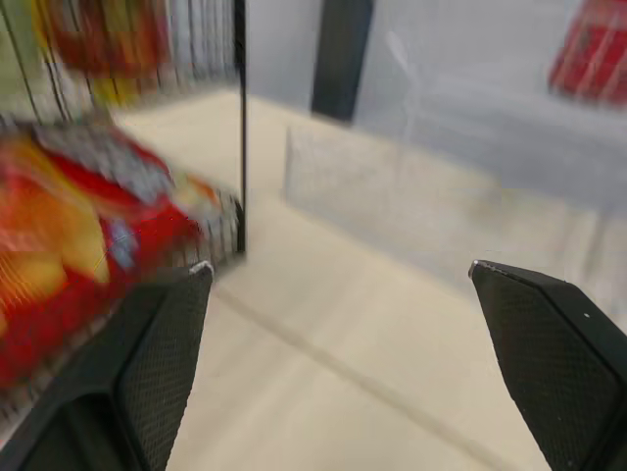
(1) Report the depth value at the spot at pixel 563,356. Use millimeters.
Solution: 66mm
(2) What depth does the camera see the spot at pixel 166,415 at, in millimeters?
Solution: 69mm
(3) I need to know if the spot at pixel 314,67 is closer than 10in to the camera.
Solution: no
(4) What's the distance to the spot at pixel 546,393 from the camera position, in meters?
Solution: 0.071m
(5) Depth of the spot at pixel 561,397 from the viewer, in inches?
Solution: 2.6in
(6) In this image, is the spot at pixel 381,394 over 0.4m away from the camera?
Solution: no
